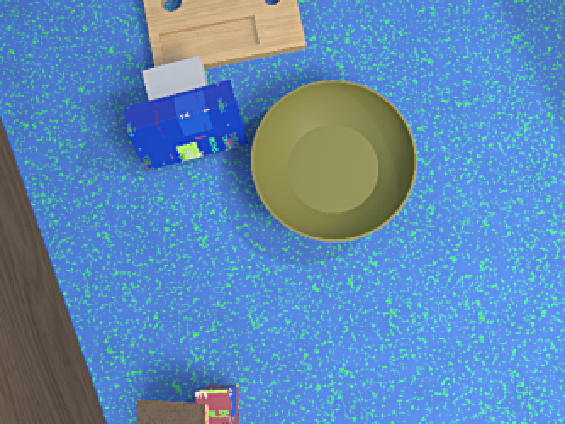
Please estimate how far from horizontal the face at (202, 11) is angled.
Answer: About 0 degrees.
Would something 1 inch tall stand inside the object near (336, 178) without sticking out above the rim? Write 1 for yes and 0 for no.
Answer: 1
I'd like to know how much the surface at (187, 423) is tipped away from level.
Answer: About 51 degrees.
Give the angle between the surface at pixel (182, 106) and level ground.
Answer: About 25 degrees.
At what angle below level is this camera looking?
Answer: About 80 degrees.
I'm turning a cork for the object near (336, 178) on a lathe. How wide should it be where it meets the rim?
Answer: About 8 inches.
